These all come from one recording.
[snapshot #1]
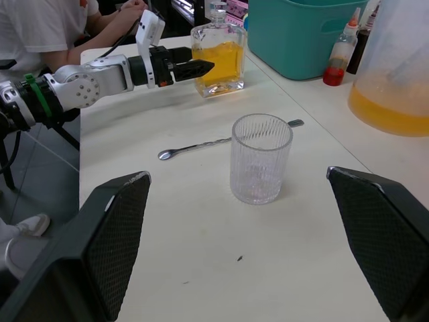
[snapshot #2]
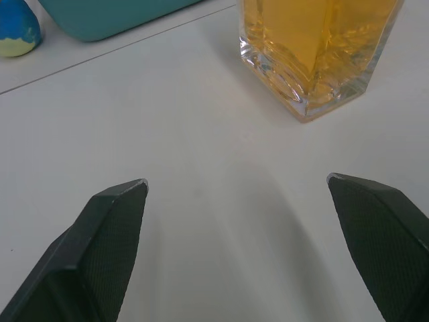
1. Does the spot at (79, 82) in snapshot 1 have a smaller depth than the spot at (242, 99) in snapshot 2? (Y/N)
N
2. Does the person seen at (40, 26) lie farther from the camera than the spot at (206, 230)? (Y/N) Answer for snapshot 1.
Y
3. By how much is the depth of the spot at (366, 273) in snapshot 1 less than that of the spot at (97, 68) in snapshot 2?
18.6 cm
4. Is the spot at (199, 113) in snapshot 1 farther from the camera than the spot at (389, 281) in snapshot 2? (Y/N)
Y
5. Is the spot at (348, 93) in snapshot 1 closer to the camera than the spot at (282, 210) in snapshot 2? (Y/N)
N
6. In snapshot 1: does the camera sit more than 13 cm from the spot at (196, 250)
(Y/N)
Y
